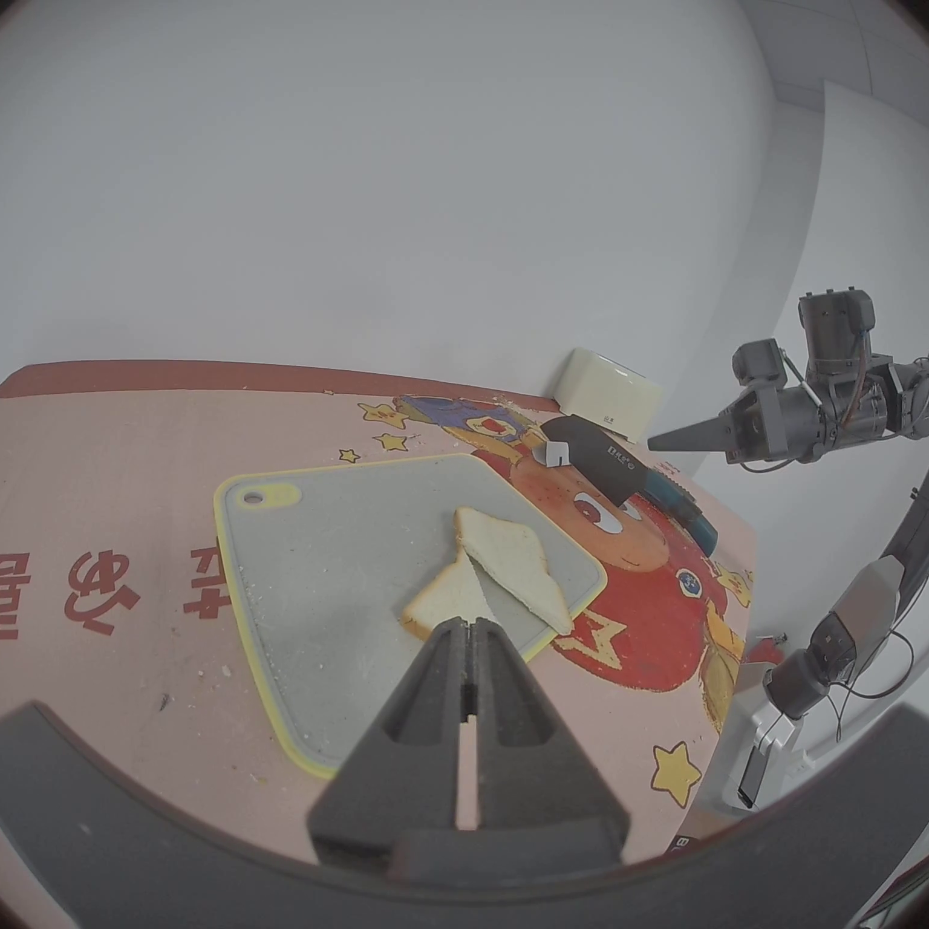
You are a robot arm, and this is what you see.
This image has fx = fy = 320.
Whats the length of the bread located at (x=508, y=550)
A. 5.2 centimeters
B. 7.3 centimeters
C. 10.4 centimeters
C
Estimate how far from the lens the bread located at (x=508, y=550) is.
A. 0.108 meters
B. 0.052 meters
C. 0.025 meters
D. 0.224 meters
D
